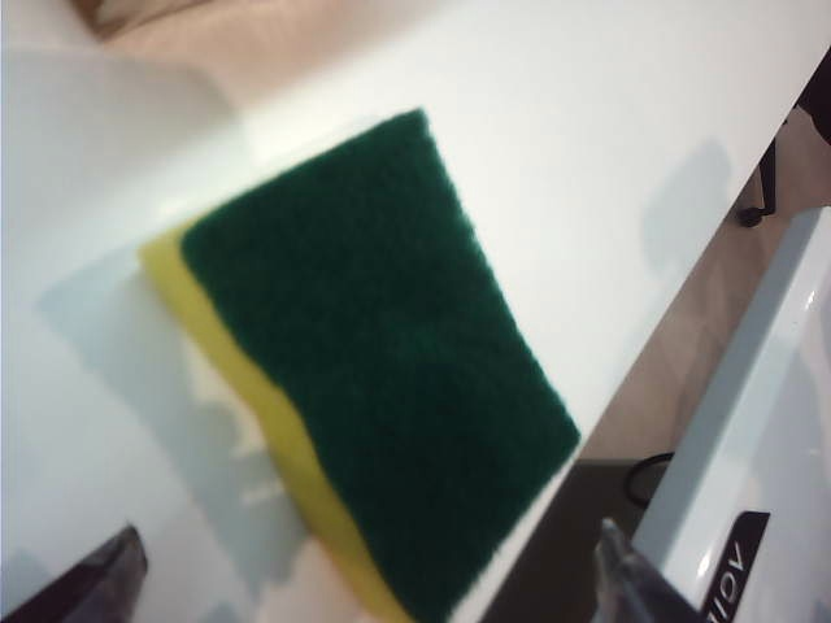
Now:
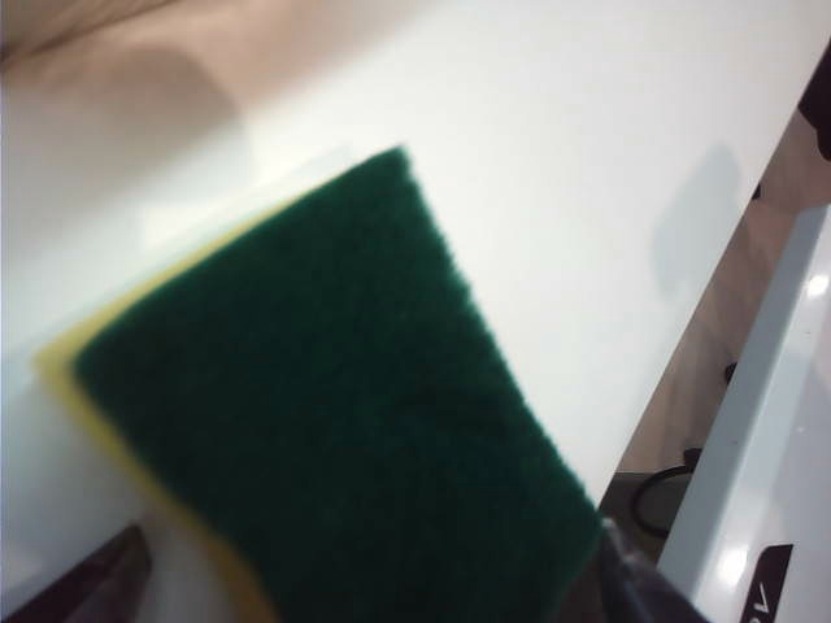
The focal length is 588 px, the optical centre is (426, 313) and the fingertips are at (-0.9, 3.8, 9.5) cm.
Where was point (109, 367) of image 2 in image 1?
[205, 246]
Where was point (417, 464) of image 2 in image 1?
[424, 364]
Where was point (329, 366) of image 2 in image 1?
[357, 274]
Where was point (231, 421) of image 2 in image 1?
[285, 304]
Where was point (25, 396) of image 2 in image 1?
[127, 280]
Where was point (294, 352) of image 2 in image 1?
[331, 259]
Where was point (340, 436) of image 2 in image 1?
[364, 331]
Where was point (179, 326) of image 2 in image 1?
[250, 226]
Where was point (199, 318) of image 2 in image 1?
[264, 223]
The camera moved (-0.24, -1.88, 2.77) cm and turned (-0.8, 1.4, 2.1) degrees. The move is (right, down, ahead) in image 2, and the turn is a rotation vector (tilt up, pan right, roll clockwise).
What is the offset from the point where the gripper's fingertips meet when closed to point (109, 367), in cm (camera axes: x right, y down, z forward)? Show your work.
Match in image 1: (205, 246)
Lens distortion: small
Without the rotation = (205, 246) rotated by (0.8, -1.4, -2.1) degrees = (186, 245)
Disparity in y = 245 - 367 = -122 px
Pixels from centre = 245 - 313 = -68 px
Depth = (focal length * move down - pixels from centre * move ahead) / disparity = (588 * (-1.88) - (-68) * 2.77) / (-122) = (-1105.44 - (-188.36)) / (-122) = -917.08 / (-122) = 7.5 cm
Right of the camera = (x - centre x) * depth / focal length = (109 - 426) * 7.5 / 588 = -4.0 cm
Down from the camera = (y - centre y) * depth / focal length = (367 - 313) * 7.5 / 588 = 0.7 cm
Offset = (right, down, depth) - fingertips = (-4.0, 0.7, 7.5) - (-0.9, 3.8, 9.5) = (-3.1, -3.1, -2.0) cm
Between the fingers? no
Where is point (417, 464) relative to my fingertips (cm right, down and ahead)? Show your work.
Match in image 1: (424, 364)
Lens distortion: small
Without the rotation = (424, 364) rotated by (0.8, -1.4, -2.1) degrees = (411, 356)
Disparity in y = 356 - 464 = -108 px
Pixels from centre = 356 - 313 = 43 px
Depth = (focal length * move down - pixels from centre * move ahead) / disparity = (588 * (-1.88) - 43 * 2.77) / (-108) = (-1105.44 - 119.11) / (-108) = -1224.55 / (-108) = 11.3 cm
Right of the camera = (x - centre x) * depth / focal length = (417 - 426) * 11.3 / 588 = -0.2 cm
Down from the camera = (y - centre y) * depth / focal length = (464 - 313) * 11.3 / 588 = 2.9 cm
Offset = (right, down, depth) - fingertips = (-0.2, 2.9, 11.3) - (-0.9, 3.8, 9.5) = (0.7, -0.9, 1.8) cm
Between the fingers? no
